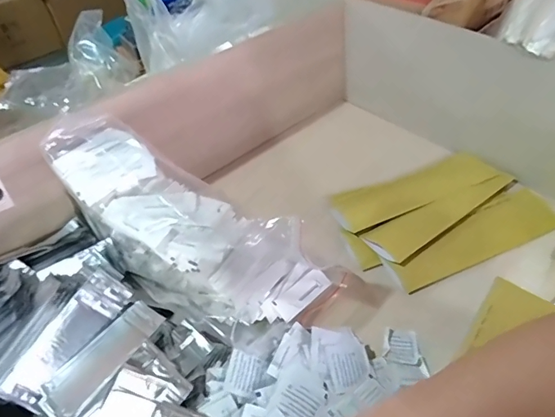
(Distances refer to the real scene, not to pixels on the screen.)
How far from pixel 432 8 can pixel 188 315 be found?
594mm

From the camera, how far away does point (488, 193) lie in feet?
2.229

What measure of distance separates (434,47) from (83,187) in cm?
56.2

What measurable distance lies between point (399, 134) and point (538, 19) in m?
0.290

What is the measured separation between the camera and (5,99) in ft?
2.982

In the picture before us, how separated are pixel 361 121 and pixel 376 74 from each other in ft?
0.309

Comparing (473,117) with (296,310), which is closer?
(296,310)

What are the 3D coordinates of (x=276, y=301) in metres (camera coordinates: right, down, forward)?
(-0.002, 0.113, 0.514)

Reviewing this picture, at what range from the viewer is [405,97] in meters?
0.774

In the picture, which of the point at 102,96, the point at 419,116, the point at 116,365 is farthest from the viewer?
the point at 102,96

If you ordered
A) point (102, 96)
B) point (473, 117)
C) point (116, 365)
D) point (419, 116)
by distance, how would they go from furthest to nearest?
point (102, 96) → point (419, 116) → point (473, 117) → point (116, 365)

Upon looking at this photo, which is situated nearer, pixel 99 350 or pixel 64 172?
pixel 99 350

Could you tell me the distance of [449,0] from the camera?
64.4cm

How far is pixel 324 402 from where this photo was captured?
0.436 metres

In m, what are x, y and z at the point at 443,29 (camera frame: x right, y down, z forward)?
(0.259, -0.280, 0.665)

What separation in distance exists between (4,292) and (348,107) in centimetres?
64.6

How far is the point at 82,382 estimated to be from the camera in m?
0.402

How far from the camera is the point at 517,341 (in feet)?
1.013

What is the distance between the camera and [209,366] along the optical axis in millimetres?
456

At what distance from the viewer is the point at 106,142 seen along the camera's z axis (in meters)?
0.511

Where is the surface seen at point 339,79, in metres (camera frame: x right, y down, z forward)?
(0.122, -0.253, 0.834)

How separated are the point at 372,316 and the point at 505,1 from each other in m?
0.544

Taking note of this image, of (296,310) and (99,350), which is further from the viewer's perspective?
(296,310)
